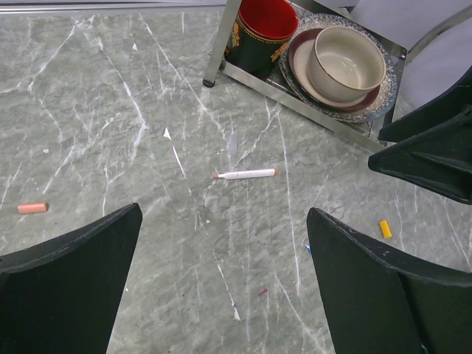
fingertips—the red-orange cap located at column 32, row 209 distance, in metres? Return JSON.
Answer: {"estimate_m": 0.344}
